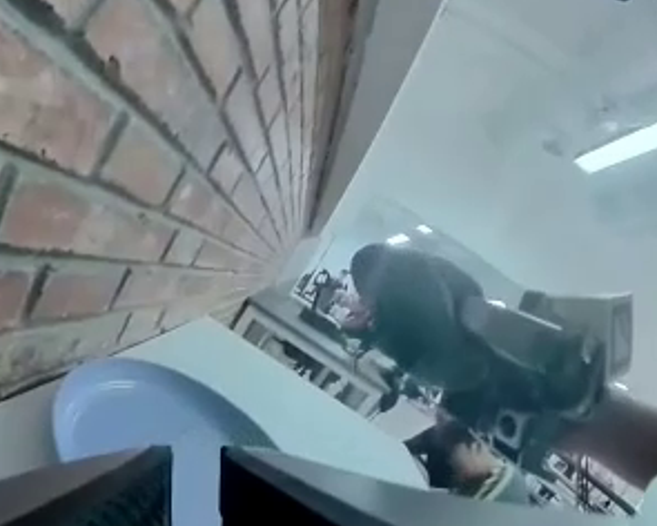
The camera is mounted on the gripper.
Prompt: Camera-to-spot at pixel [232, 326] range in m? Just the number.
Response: 1.574

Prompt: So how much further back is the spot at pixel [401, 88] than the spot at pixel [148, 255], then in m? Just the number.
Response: 0.433

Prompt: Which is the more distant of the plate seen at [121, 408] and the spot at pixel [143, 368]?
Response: spot at pixel [143, 368]

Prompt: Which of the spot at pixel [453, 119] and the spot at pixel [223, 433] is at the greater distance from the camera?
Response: spot at pixel [453, 119]

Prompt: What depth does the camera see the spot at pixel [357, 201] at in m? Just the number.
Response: 3.585

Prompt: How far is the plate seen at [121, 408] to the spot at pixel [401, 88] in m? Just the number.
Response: 0.802

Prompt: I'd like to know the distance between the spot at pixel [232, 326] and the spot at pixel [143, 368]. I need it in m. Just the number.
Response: 1.313

